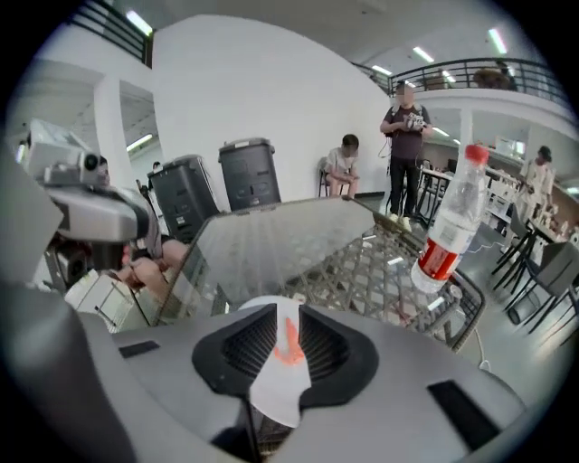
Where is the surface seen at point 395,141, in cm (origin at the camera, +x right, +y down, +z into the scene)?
(109.6, -97.6, 105.4)

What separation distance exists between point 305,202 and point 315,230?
0.699ft

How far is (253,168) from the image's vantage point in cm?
120.9

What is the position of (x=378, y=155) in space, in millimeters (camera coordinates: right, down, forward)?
(1559, -1417, 1985)

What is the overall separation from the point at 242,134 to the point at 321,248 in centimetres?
188.9

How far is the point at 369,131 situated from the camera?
5.720 feet

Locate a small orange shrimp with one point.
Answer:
[292,347]

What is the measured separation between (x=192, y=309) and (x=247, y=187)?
1.277 m

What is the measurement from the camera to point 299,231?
388 mm

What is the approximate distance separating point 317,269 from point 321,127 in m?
2.120

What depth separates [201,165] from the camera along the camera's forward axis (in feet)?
4.014

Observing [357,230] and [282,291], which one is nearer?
[282,291]

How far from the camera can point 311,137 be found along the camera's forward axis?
1677mm

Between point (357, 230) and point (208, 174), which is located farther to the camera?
point (208, 174)

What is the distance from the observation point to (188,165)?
1046mm

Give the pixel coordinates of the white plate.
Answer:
(271, 394)

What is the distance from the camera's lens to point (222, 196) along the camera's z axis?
5.969ft

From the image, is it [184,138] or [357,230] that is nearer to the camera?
[357,230]

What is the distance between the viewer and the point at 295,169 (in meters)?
1.874
